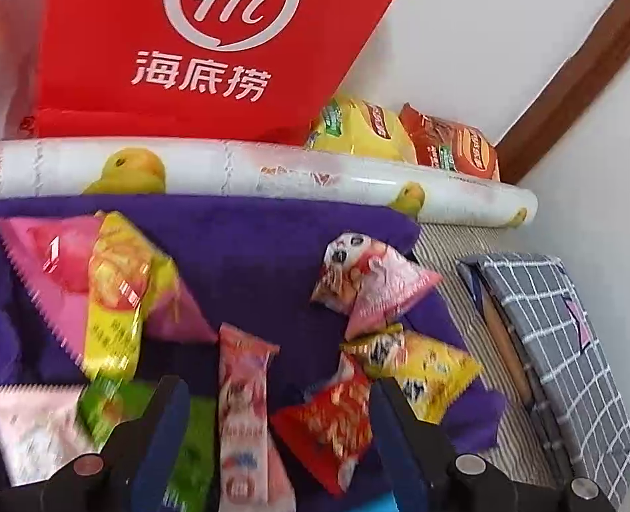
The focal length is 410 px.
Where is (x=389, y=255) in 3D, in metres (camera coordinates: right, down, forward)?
(0.052, 0.000, 0.283)

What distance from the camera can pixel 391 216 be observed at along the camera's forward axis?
35.4 centimetres

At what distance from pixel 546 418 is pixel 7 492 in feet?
1.370

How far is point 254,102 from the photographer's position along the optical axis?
29.3 cm

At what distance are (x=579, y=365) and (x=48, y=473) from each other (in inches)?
20.88

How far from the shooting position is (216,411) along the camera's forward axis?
7.65 inches

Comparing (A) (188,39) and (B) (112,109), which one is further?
(B) (112,109)

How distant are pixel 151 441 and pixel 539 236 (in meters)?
0.744

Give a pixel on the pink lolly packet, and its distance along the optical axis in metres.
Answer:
(244, 432), 0.184 metres

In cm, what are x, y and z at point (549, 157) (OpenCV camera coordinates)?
(42.6, -18.2, 63.7)

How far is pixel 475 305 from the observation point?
41.3 centimetres

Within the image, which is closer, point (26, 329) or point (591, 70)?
point (26, 329)

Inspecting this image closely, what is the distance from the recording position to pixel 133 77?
0.236m

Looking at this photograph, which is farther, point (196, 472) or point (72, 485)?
point (196, 472)

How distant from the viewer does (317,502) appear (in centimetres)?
18.1

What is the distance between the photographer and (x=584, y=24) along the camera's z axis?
479 millimetres

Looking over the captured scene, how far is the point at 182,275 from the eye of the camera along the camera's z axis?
0.842 feet

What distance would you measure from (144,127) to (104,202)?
0.260ft
